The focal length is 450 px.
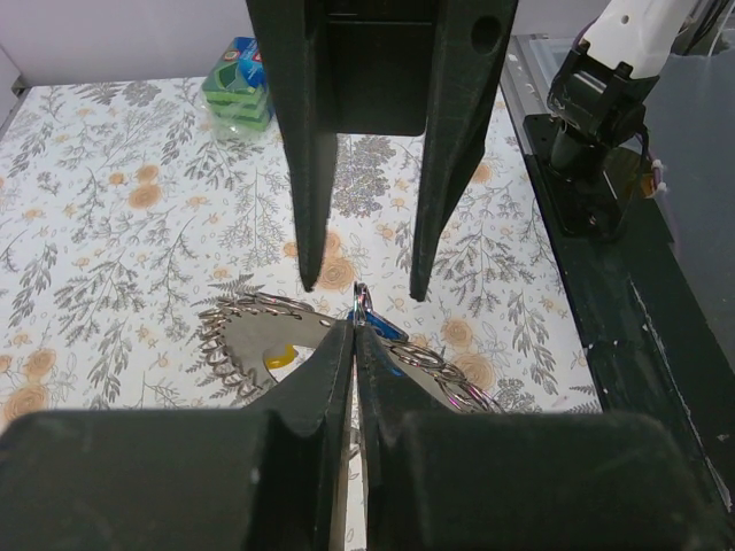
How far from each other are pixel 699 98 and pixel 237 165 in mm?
630

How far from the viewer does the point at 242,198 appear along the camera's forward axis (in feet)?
1.779

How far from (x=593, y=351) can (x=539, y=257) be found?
0.365 feet

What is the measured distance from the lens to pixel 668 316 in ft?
1.417

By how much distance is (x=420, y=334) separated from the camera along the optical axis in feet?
1.424

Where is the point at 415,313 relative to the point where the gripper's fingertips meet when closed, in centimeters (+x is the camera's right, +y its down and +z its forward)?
(5.7, 1.6, 29.7)

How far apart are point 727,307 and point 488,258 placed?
23.2 centimetres

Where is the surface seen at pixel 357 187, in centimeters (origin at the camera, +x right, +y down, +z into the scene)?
(-0.1, -11.1, 54.3)

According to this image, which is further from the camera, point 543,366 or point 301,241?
point 543,366

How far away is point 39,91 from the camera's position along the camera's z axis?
0.682 meters

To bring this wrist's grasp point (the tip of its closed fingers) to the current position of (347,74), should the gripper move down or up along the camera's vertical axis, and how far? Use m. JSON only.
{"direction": "up", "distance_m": 0.095}

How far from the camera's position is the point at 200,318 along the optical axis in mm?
453

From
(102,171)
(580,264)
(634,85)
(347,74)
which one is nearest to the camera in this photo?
(347,74)

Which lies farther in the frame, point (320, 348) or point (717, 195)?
point (717, 195)

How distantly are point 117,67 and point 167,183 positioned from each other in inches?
11.51

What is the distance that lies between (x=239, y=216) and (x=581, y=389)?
0.400 metres

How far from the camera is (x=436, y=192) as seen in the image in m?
0.137

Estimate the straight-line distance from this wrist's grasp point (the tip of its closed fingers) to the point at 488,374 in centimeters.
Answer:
29.4

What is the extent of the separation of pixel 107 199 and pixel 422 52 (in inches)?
20.25

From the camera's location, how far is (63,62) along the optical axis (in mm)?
697

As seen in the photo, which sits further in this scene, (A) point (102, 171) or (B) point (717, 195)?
(A) point (102, 171)

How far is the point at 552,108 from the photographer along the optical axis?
1.534ft

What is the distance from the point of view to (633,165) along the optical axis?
21.15 inches

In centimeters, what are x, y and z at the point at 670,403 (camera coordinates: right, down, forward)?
(27.3, 10.8, 39.0)

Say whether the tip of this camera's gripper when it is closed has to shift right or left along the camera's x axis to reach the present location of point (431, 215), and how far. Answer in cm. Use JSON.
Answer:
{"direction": "right", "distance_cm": 2.4}

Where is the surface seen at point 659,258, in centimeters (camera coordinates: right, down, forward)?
(31.7, -2.2, 46.8)

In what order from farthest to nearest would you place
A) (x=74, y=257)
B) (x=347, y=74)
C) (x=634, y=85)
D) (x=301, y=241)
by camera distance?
1. (x=74, y=257)
2. (x=634, y=85)
3. (x=347, y=74)
4. (x=301, y=241)
